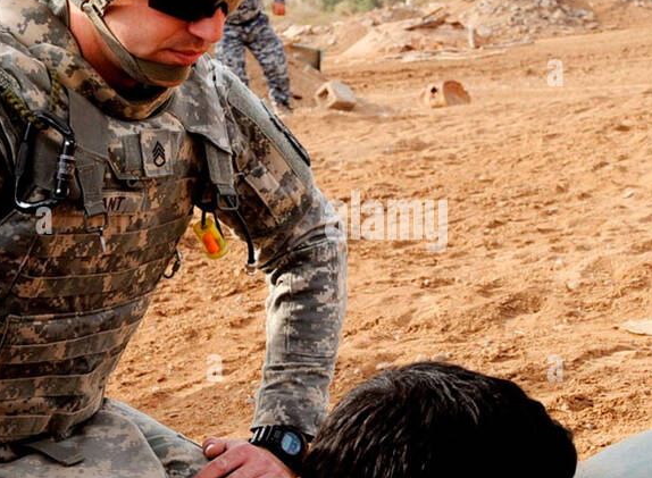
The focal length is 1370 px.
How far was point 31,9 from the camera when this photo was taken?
318cm

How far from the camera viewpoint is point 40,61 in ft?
10.1

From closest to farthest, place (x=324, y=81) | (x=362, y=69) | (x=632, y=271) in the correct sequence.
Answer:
(x=632, y=271) < (x=324, y=81) < (x=362, y=69)

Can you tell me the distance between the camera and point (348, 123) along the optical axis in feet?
37.8

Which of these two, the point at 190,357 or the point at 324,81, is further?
the point at 324,81

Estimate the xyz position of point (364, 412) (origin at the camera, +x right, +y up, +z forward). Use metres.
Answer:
(0.06, -0.29, 2.30)

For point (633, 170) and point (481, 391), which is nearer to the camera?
point (481, 391)

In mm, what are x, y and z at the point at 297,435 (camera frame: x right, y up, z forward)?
(-72, -487, 3383)

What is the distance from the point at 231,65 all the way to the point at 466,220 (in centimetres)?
339

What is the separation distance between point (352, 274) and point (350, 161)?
2605 millimetres

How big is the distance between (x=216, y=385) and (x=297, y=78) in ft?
24.0

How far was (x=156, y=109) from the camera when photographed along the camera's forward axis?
324cm

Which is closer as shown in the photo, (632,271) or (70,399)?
(70,399)

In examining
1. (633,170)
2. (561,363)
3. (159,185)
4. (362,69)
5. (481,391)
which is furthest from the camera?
(362,69)

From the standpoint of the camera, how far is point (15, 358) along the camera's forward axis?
10.1 feet

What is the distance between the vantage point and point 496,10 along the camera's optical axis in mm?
20990

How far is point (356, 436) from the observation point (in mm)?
2267

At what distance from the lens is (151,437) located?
3438mm

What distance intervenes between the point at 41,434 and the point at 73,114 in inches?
30.0

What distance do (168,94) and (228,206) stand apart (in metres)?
0.31

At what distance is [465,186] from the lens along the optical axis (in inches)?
343

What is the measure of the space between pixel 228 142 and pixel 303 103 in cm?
928

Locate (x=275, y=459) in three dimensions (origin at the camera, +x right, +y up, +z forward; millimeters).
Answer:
(-120, -525, 3257)
